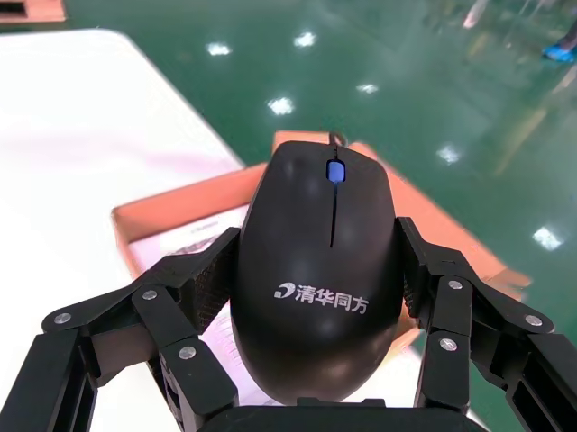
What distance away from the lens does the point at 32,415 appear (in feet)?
0.237

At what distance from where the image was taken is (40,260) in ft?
1.224

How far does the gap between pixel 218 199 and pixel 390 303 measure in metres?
0.321

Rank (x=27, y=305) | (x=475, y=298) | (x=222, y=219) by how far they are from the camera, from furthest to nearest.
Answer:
1. (x=222, y=219)
2. (x=27, y=305)
3. (x=475, y=298)

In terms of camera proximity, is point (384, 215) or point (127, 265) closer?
point (384, 215)

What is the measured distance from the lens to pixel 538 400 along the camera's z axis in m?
0.089

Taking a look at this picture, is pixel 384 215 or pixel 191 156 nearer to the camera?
pixel 384 215

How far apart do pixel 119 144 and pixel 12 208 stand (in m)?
0.151

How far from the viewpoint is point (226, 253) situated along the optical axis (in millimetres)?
143

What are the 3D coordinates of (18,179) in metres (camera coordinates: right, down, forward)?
(-0.293, -0.040, 0.433)

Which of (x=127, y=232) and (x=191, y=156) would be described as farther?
(x=191, y=156)

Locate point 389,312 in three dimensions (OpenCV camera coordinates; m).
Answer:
(0.033, 0.032, 0.128)

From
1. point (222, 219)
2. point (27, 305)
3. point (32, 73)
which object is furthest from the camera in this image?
point (32, 73)

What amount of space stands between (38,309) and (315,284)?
32.0cm

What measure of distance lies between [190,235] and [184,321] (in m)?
0.336

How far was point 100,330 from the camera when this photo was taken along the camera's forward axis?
0.099m

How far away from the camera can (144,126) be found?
0.551 metres

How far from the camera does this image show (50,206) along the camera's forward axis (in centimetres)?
41.8

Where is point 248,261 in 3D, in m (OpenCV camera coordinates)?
(-0.013, 0.015, 0.133)

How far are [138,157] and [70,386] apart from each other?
458 millimetres

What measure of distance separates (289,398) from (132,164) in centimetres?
43.2

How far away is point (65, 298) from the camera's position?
13.93 inches

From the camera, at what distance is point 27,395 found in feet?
0.249
